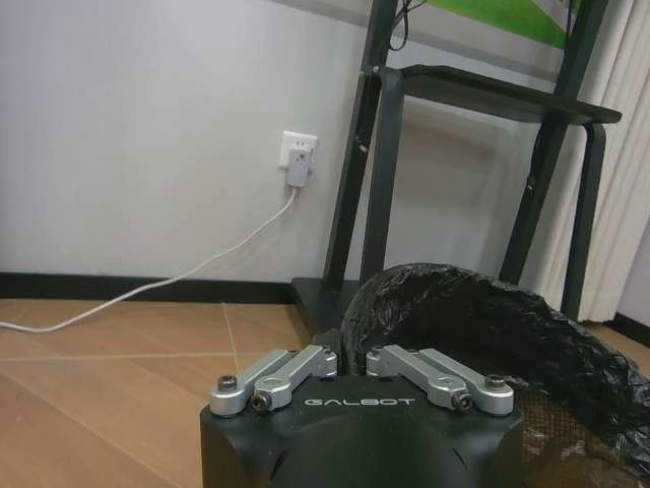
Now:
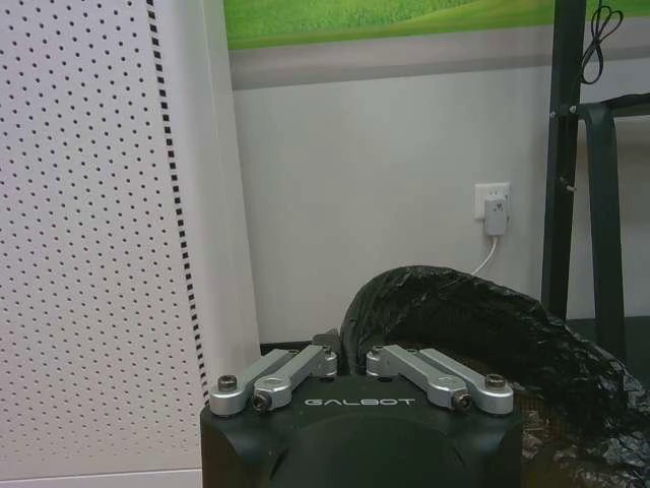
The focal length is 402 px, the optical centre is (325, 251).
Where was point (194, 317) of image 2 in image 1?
out of view
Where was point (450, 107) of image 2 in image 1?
[268, 39]
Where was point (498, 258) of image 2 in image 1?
[296, 211]
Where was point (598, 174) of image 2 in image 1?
[384, 135]
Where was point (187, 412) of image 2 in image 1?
out of view
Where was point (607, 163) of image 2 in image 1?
[393, 126]
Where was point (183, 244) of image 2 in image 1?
out of view
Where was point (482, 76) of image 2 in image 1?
[306, 17]
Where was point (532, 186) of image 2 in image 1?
[337, 145]
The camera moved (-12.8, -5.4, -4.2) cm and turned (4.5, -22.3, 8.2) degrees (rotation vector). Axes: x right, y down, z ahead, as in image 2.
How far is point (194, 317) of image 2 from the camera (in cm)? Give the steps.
Same point in image 1: out of view, so can't triangulate
Depth by eye: about 53.5 cm
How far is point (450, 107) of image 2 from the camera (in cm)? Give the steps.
Same point in image 1: (268, 39)
Lens distortion: small
Without the rotation = (268, 39) rotated by (-4.5, 22.3, -8.2) degrees = (398, 75)
Shift in x = 398 - 450 = -52 px
Pixels from centre = 398 - 325 = 73 px
Depth = (focal length * move right - pixels from centre * move ahead) / shift = (402 * (-12.8) - 73 * (-4.2)) / (-52) = (-5145.6 - (-306.6)) / (-52) = -4839 / (-52) = 93.1 cm
